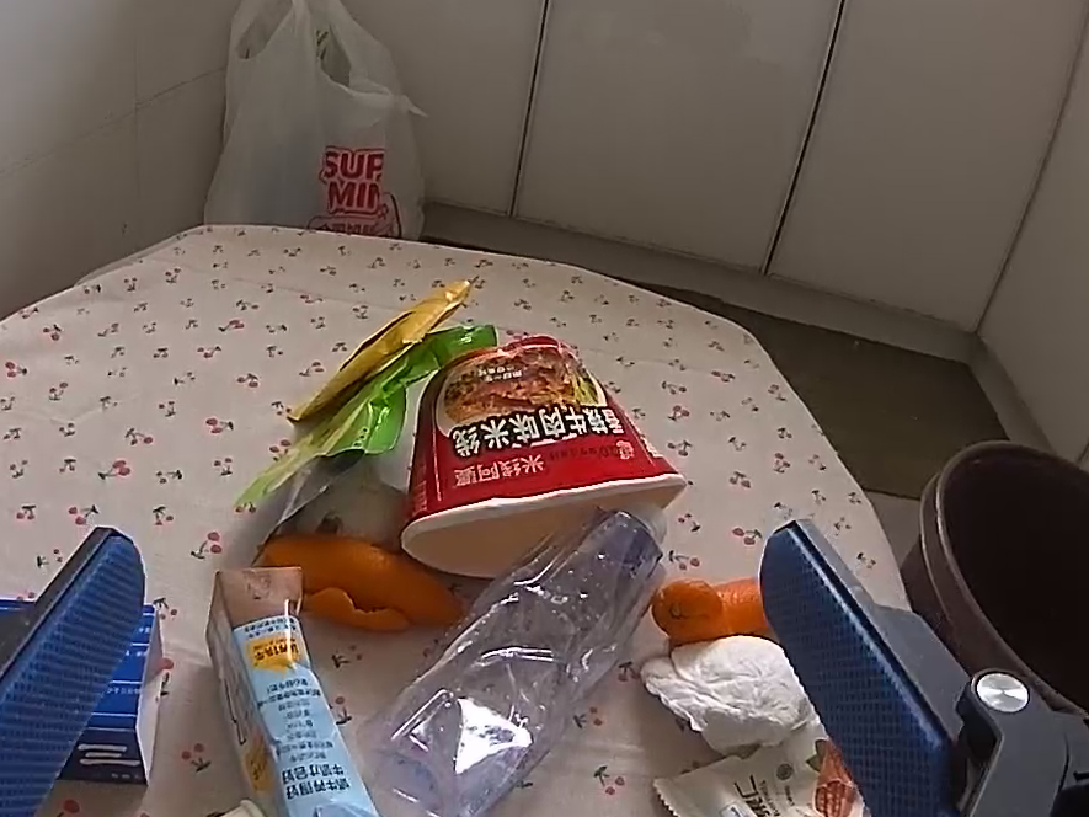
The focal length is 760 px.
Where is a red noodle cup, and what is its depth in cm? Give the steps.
Position in the image: (530, 458)
Edges: (484, 349), (552, 536)
Span in pixels = √((552 − 484)² + (536 − 349)²) = 199 px
Real span ≈ 9.3 cm
Depth = focal length × real span ÷ span in pixels = 760 × 9.3 ÷ 199 = 35.5 cm
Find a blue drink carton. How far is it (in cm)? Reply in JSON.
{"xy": [291, 727], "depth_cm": 21.5}
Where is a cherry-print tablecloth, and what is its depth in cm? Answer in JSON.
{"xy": [0, 421], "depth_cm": 38.8}
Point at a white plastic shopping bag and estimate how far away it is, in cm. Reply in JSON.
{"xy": [308, 115], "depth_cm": 89.8}
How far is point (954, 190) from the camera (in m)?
0.94
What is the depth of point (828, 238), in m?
1.04
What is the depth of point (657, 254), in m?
1.12
